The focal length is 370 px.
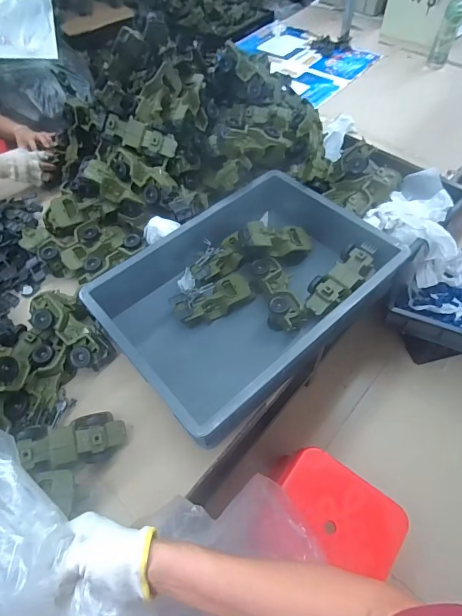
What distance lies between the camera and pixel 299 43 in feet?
5.586

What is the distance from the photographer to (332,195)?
3.219 feet

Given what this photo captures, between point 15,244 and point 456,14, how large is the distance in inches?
66.31

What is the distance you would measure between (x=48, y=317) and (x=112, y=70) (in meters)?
0.712

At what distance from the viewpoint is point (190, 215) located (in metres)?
0.924

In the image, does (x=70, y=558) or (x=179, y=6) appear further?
(x=179, y=6)

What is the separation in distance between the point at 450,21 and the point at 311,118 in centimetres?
84.9

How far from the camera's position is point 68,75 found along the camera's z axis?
193.9cm

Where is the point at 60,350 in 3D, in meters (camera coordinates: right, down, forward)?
(-0.362, 0.090, 0.769)

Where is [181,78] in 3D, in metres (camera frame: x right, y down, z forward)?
(-0.141, -0.636, 1.029)

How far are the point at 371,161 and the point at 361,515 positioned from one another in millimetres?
901

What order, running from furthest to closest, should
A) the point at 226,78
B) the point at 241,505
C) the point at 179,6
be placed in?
the point at 179,6, the point at 226,78, the point at 241,505

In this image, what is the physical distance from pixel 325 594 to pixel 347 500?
590mm

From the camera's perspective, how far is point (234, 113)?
3.859 feet

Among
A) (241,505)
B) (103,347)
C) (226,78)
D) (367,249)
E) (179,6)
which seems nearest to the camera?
(241,505)

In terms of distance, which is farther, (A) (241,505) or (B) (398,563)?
(B) (398,563)

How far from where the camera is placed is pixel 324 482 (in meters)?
0.875

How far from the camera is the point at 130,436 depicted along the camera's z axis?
73.2 cm

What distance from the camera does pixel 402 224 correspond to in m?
0.915

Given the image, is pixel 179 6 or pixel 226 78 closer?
pixel 226 78

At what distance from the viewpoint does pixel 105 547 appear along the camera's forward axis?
35.5 cm

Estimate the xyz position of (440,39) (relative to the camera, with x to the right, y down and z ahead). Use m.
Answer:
(0.802, -1.030, 1.458)

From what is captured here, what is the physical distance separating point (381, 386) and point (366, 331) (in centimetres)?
25.3
